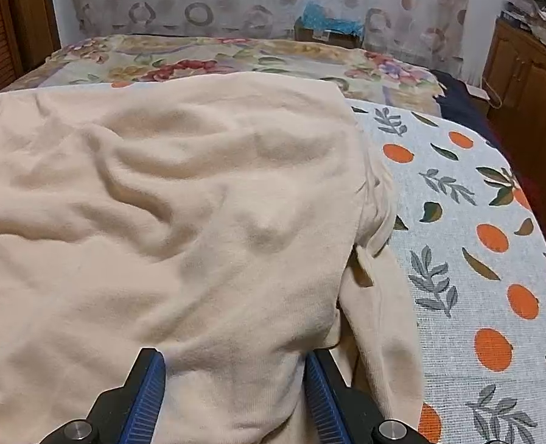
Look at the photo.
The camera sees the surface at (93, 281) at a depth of 128 mm.
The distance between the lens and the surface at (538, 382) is 126 mm.
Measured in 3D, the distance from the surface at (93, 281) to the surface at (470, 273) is 170 mm.
